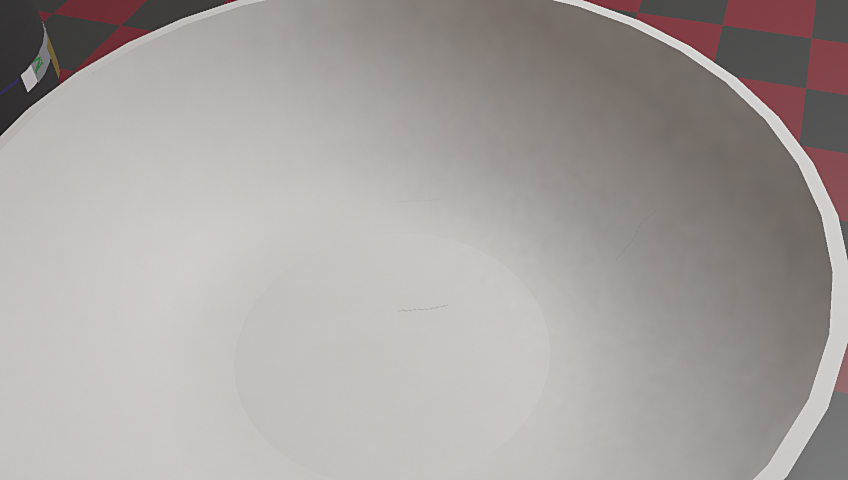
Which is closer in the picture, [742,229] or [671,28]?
[742,229]

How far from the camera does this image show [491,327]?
0.700 feet

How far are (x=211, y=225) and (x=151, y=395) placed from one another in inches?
1.94

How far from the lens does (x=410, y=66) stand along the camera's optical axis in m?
0.246

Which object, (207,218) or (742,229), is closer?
(742,229)

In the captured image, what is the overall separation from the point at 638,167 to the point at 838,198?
6.2 cm

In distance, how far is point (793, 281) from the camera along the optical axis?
176 mm

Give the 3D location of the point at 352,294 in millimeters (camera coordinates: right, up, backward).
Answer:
(-17, -13, -222)

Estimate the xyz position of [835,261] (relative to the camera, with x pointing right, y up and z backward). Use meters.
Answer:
(0.073, -0.004, -0.166)

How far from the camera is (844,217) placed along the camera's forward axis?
9.41 inches

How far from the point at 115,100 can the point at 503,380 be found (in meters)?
0.112

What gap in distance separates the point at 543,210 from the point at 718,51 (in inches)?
3.96

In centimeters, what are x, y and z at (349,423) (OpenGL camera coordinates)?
(-1.6, -3.9, -19.7)

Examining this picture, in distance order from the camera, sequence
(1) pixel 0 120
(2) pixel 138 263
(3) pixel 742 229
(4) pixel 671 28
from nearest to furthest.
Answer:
(3) pixel 742 229, (2) pixel 138 263, (1) pixel 0 120, (4) pixel 671 28

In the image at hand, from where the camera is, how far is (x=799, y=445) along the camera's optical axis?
140 millimetres

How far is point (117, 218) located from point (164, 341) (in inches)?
1.26

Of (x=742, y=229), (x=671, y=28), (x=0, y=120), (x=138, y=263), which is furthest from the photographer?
(x=671, y=28)

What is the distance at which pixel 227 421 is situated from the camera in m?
0.198

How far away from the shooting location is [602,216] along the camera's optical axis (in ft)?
0.735

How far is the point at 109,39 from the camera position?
12.24 inches

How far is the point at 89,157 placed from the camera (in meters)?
0.216

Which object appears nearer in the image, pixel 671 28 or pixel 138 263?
pixel 138 263

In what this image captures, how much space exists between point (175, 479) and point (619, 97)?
0.436 feet
